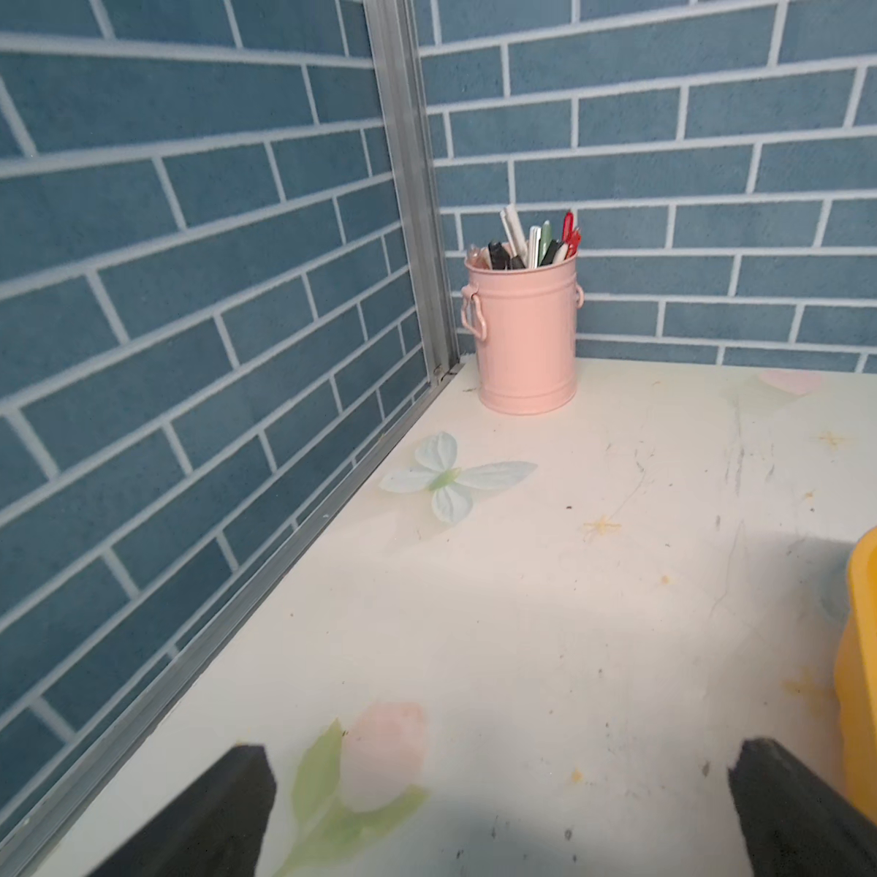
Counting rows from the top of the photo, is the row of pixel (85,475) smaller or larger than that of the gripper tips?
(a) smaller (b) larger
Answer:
(a)
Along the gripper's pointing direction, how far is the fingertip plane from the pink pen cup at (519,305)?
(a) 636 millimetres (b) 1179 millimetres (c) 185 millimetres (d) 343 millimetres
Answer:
(d)
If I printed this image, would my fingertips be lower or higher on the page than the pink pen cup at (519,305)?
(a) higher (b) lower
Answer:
(b)
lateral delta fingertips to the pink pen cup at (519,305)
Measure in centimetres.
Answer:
1.4 centimetres right.
